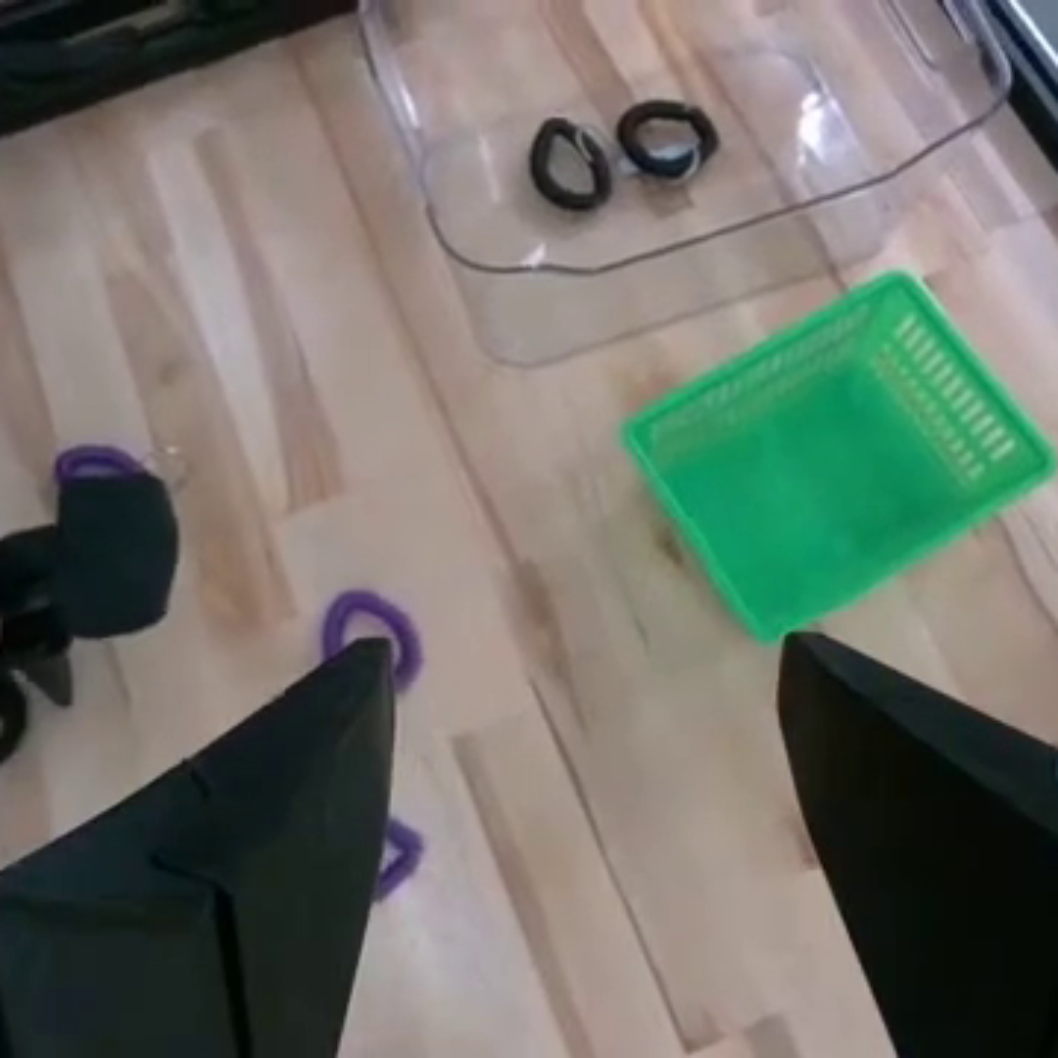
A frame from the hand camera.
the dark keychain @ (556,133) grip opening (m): 0.04
